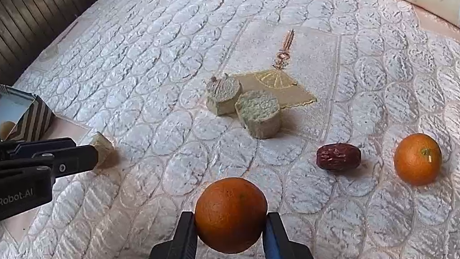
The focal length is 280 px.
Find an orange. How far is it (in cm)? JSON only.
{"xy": [231, 209], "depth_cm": 10.9}
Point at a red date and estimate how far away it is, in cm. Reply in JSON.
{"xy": [333, 157], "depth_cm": 16.0}
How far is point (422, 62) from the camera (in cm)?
20.2
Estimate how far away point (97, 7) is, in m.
0.44
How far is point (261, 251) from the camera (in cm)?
15.3
